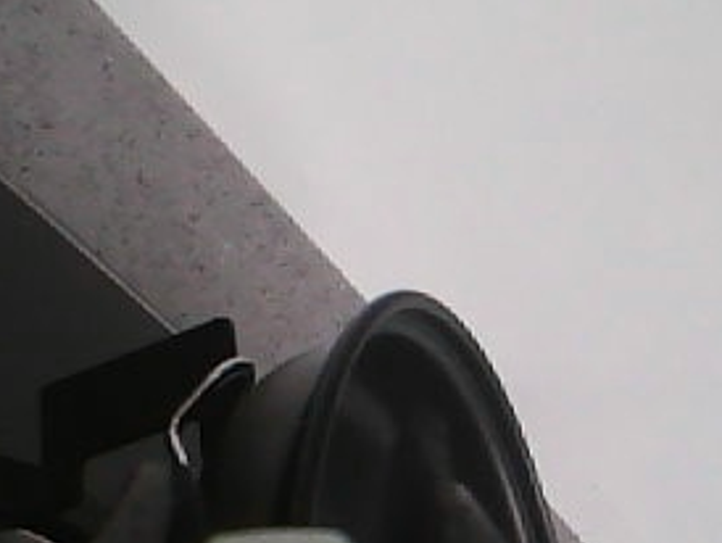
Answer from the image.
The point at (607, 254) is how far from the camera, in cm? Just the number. 49.9
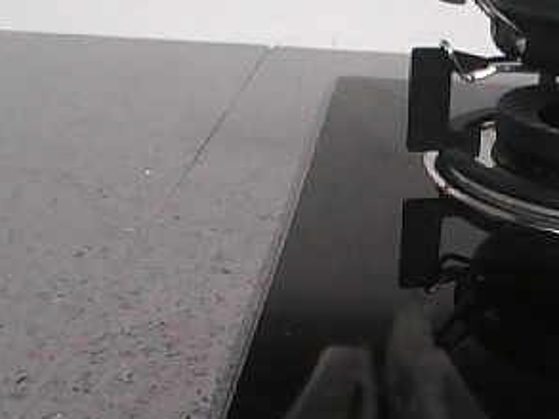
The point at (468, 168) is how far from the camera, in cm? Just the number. 42.8
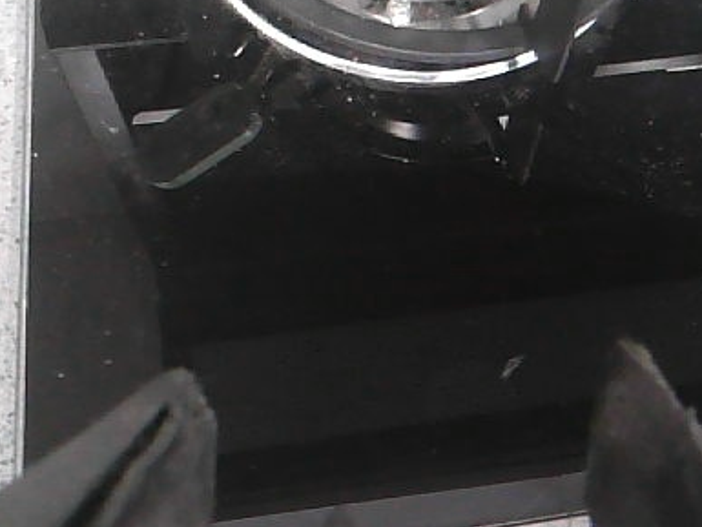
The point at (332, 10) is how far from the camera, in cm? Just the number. 31.7
